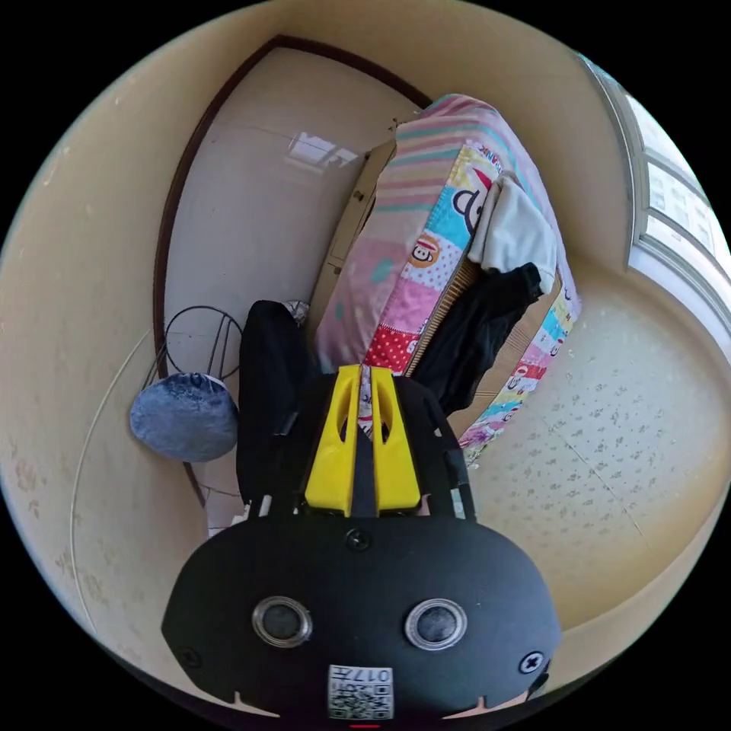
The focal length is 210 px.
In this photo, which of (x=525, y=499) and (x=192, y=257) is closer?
(x=192, y=257)

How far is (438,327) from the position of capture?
1.738ft

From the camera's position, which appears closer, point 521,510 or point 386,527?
point 386,527

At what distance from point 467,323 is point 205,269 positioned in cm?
95.7

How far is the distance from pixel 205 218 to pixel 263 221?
0.239 m

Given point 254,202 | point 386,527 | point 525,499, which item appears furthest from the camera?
point 525,499

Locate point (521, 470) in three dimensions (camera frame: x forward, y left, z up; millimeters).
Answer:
(1385, -1257, -795)

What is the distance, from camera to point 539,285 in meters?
0.412

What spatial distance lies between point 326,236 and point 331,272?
193 millimetres

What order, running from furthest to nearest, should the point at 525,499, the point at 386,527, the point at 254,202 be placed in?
1. the point at 525,499
2. the point at 254,202
3. the point at 386,527

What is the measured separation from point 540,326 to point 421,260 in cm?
86.9

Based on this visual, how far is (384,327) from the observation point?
18.51 inches

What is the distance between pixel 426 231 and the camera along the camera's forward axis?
0.367 m

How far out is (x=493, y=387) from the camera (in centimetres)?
95.5

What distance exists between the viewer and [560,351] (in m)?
1.231

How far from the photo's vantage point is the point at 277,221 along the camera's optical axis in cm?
67.9

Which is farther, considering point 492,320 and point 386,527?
point 492,320

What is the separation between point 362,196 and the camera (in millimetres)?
608

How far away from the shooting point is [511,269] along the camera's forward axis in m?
0.419

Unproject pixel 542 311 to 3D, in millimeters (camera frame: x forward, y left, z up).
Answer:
(776, -806, 286)

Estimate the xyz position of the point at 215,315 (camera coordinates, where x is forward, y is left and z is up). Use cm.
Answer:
(77.4, 65.7, 24.8)

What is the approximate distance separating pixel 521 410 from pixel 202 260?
2181 millimetres

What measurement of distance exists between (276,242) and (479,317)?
791 millimetres
